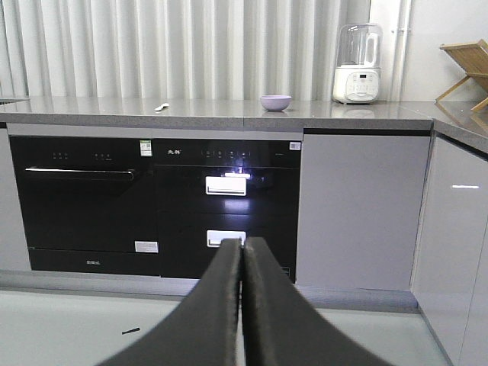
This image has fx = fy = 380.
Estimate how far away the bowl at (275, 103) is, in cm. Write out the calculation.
Actual size ≈ 11.0 cm
Edge pixels: (261, 103), (289, 103)
Size in pixels = 289 - 261 = 28 px
Depth = focal length × actual size / size in pixels = 380 × 11.0 / 28 = 149.3 cm
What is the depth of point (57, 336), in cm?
146.1
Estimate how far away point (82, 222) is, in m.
1.610
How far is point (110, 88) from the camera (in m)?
2.104
